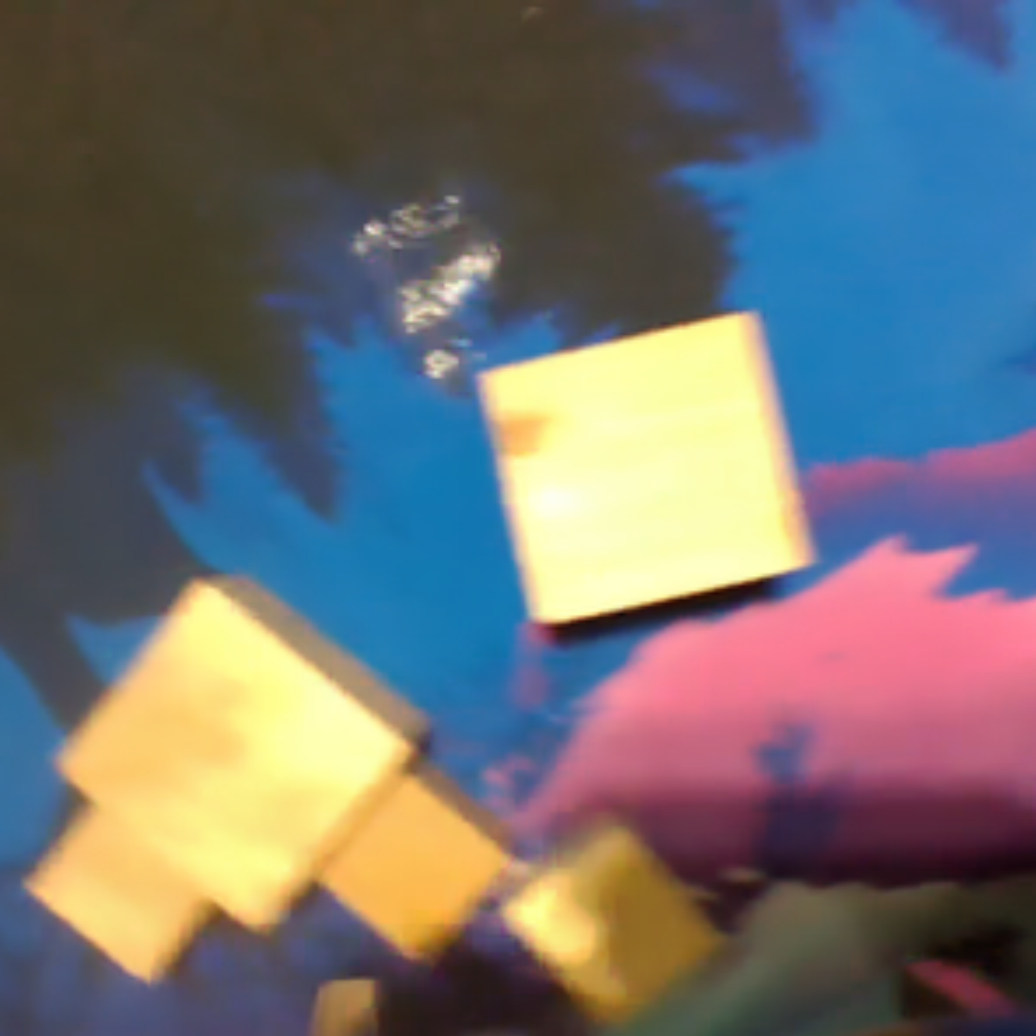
The width across the cube at column 652, row 505 works out to 0.053 m.
Seen from the camera, the cube at column 652, row 505 lies at a depth of 0.296 m.
